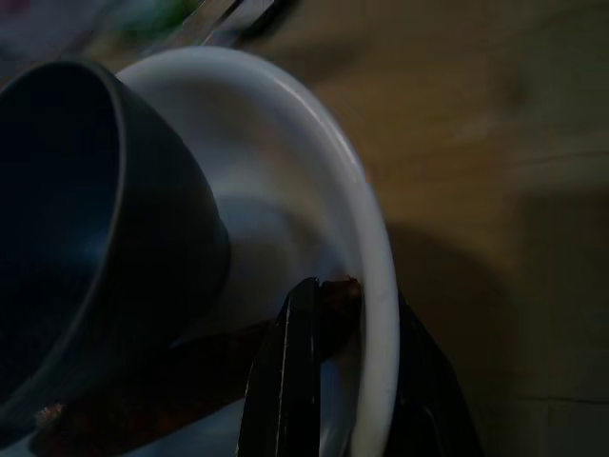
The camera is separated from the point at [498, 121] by 169 mm.
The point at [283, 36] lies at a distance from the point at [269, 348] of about 268 mm.
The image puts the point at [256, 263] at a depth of 128 mm.
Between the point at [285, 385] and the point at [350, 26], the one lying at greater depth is the point at [350, 26].
